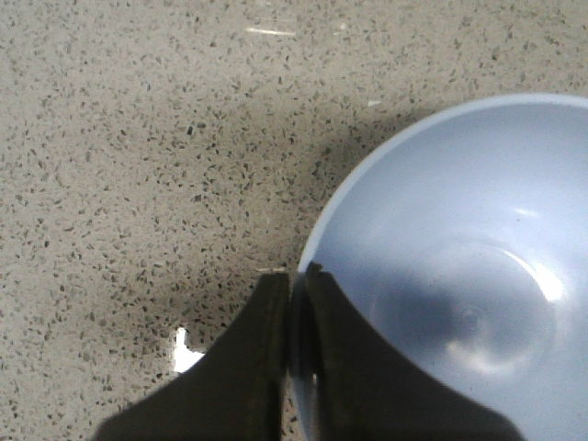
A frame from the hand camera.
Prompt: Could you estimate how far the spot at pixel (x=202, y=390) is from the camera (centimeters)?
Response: 6.8cm

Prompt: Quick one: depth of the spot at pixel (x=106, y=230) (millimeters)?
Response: 182mm

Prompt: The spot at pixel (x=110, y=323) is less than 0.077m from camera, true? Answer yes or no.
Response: No

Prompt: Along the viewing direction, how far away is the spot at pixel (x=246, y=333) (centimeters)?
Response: 8.8cm

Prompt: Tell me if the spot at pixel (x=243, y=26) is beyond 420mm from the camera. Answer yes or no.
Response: No

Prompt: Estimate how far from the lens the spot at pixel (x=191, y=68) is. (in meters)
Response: 0.190m

